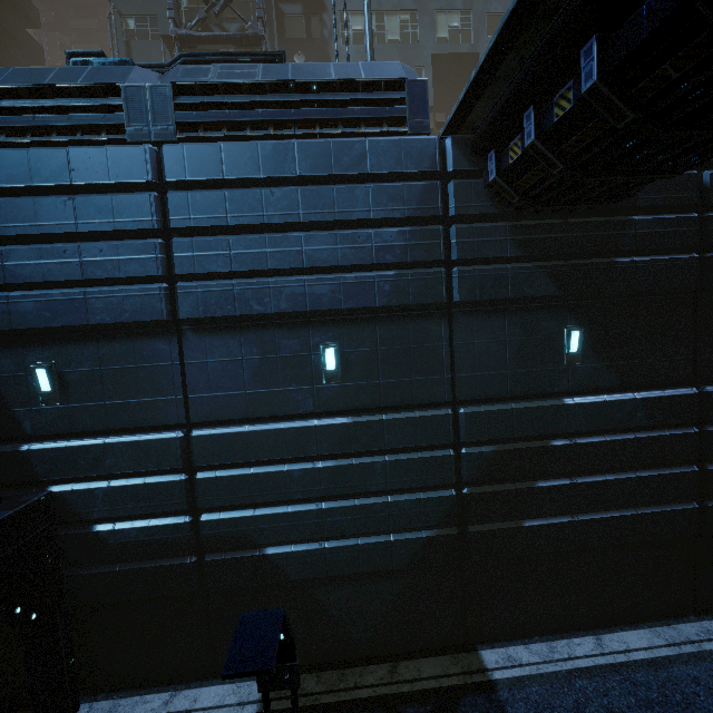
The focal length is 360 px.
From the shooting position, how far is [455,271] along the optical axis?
25.9ft

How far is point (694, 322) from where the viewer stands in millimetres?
8641

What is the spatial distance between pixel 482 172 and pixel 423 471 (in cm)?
678

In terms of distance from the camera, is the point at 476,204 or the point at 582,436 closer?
the point at 476,204

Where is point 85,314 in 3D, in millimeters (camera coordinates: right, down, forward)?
(-5594, -862, 7352)

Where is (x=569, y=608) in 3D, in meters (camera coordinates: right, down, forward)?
(5.29, 6.26, 8.84)

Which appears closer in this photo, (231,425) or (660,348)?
(231,425)

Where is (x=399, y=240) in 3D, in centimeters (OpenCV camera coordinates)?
(93, -252, 772)

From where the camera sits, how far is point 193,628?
8172mm

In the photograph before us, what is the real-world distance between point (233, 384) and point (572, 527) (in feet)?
28.2

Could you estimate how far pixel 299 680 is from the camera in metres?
3.29

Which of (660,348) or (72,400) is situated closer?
(72,400)

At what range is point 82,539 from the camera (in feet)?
25.1

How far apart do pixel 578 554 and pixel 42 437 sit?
1278cm

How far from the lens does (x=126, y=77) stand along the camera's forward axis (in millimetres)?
7641

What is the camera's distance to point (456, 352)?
8.20 meters

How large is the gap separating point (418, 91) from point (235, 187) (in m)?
4.54

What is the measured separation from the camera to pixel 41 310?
23.9 ft

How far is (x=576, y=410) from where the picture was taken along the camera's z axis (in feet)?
27.2

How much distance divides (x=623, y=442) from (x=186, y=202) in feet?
36.6

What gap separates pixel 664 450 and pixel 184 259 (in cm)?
1180
